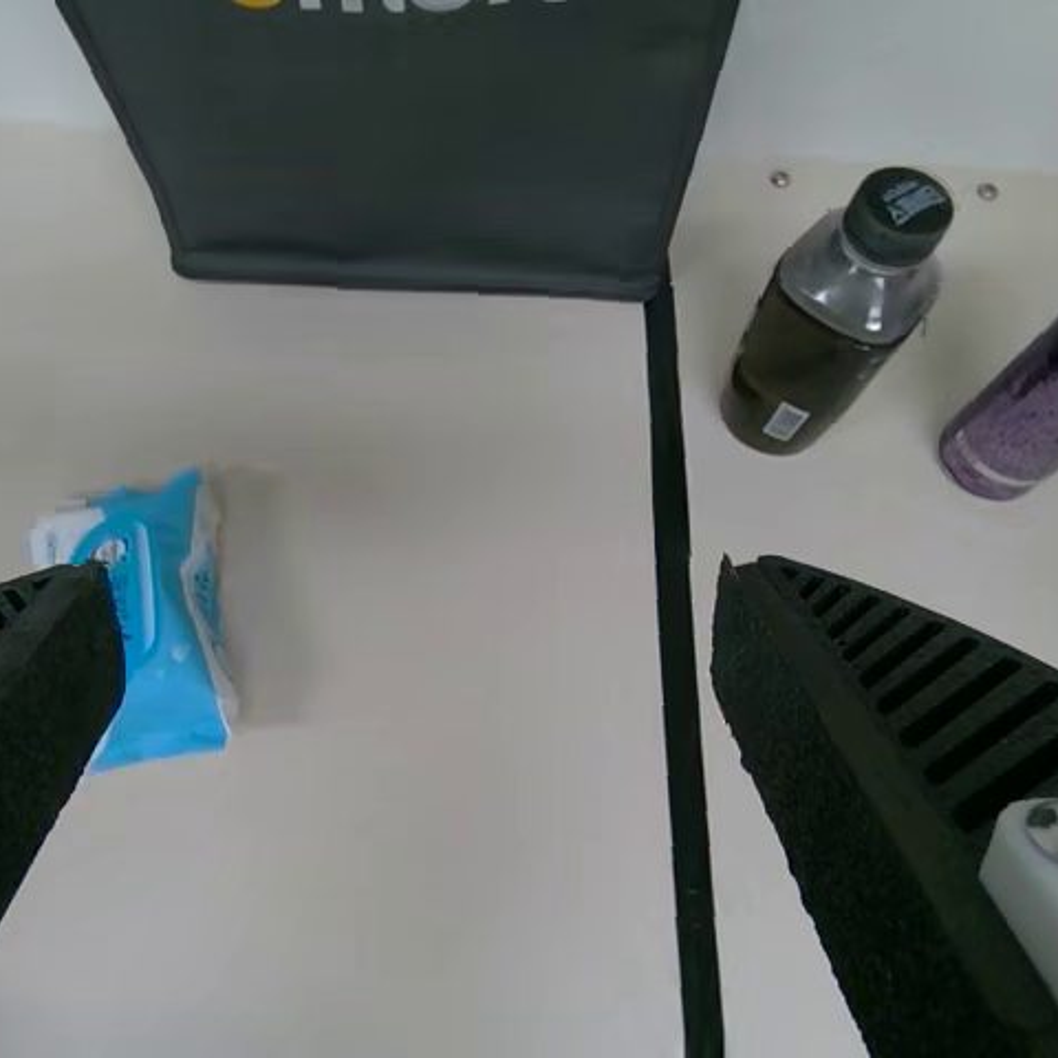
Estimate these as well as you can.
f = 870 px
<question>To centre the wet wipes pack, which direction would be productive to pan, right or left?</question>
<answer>left</answer>
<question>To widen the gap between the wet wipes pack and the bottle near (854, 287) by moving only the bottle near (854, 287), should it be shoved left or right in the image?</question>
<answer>right</answer>
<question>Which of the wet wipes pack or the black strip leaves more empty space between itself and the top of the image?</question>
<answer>the wet wipes pack</answer>
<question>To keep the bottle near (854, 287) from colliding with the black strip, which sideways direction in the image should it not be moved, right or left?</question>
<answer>left</answer>
